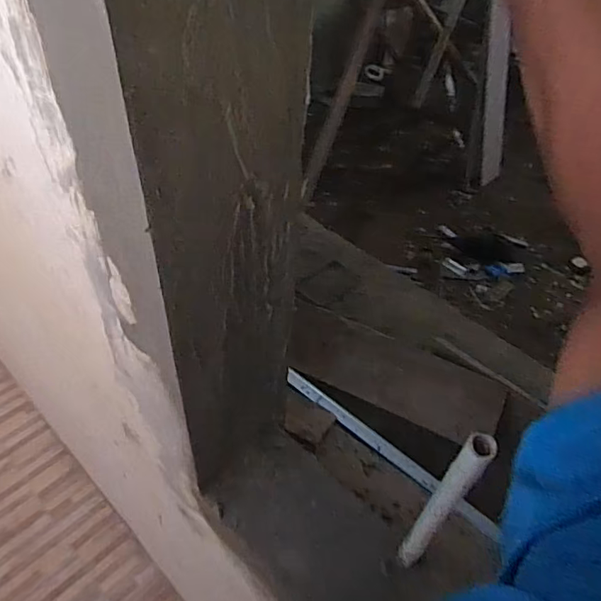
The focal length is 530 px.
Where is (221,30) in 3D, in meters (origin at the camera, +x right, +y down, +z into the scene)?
(-0.050, -0.169, 0.330)

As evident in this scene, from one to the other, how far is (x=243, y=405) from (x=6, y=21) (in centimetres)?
44.0

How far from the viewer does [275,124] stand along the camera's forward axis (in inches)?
16.09

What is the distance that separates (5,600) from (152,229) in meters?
1.405

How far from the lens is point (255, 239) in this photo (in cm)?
47.5

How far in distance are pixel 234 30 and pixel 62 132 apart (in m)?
0.159

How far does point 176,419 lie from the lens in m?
0.573

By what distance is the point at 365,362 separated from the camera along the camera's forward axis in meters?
1.028

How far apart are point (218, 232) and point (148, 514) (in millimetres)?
823

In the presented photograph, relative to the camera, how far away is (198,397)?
21.05 inches

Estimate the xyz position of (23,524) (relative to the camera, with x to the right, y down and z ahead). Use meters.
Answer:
(-0.770, 0.622, 1.463)

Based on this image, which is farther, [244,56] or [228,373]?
[228,373]

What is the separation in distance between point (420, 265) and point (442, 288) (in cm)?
18.2

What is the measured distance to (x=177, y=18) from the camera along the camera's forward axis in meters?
0.304

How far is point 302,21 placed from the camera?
37.0 cm

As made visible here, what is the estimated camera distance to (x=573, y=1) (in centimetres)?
25.7

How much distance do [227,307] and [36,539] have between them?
1318 mm

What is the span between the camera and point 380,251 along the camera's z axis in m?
2.946

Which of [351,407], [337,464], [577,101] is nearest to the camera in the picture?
[577,101]

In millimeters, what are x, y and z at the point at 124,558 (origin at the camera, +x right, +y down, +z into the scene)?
(-474, 695, 1413)

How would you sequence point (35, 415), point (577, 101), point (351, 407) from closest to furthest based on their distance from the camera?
point (577, 101), point (351, 407), point (35, 415)

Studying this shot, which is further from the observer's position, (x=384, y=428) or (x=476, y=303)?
(x=476, y=303)

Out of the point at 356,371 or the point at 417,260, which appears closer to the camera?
the point at 356,371
